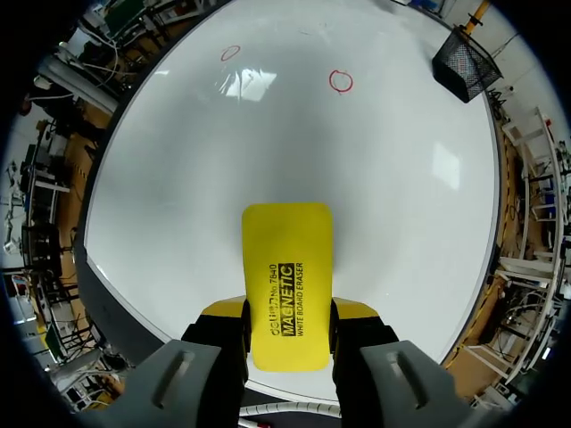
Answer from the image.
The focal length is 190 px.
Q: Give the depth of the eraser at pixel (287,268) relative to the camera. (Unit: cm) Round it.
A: Around 9 centimetres.
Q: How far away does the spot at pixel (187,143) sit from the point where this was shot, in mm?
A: It's roughly 166 millimetres from the lens.
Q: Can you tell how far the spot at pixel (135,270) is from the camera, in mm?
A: It's about 165 millimetres away.
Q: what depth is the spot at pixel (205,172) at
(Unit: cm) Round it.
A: I'd say 16 centimetres.
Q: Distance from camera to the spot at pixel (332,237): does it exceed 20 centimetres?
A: No.
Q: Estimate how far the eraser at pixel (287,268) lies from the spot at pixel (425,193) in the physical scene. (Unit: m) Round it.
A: 0.15 metres or so.
